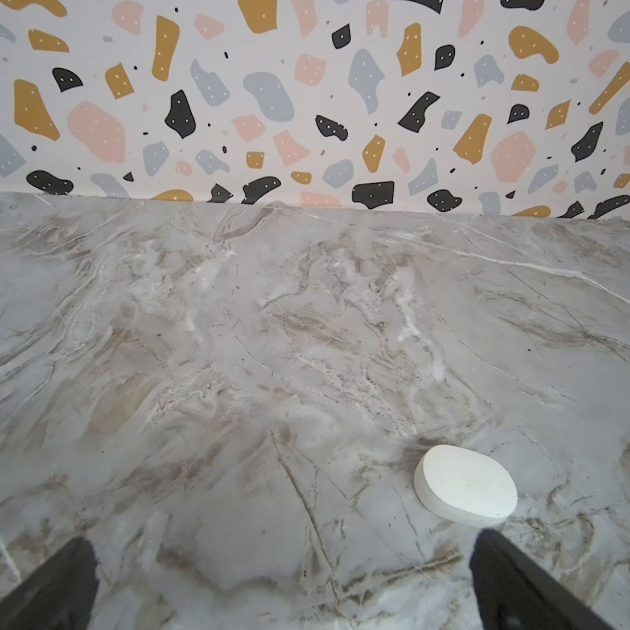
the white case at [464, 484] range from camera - 9.4 in
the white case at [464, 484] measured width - 1.7 in
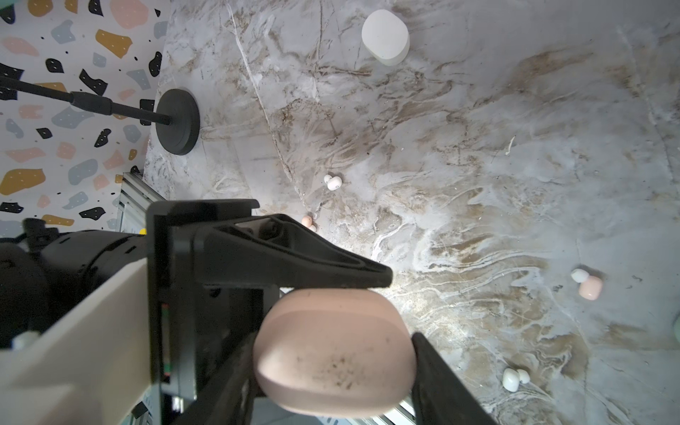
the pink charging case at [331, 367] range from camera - 3.2 in
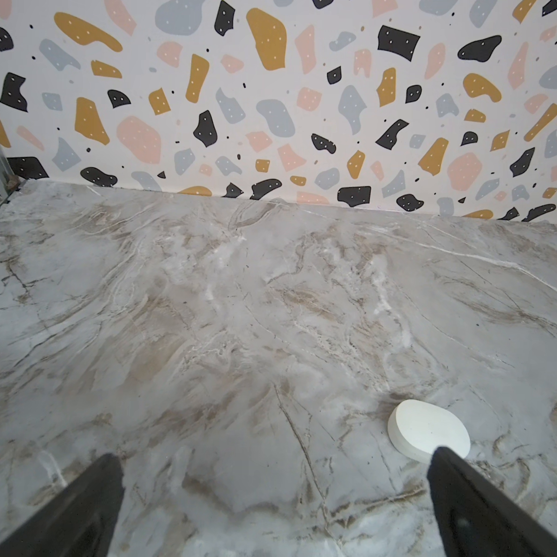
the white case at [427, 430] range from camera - 9.7 in
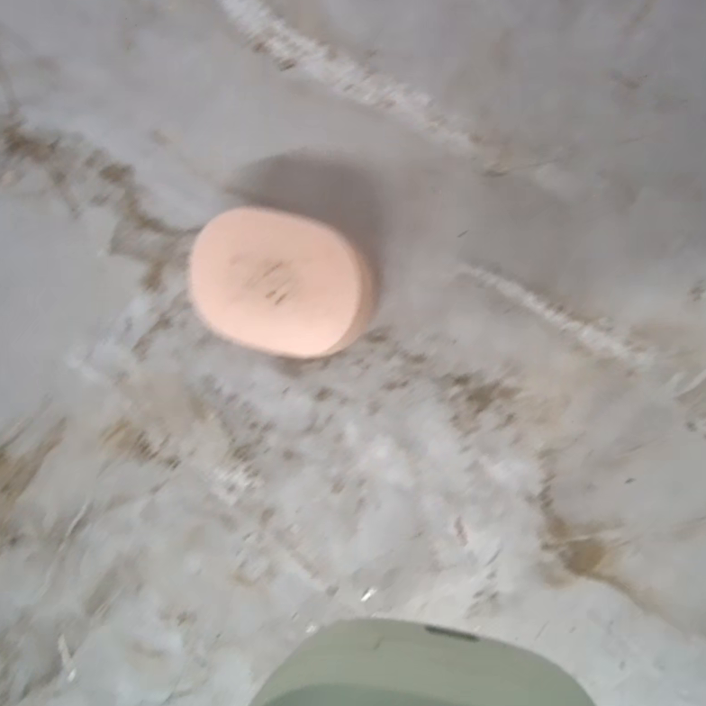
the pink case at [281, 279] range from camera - 7.4 in
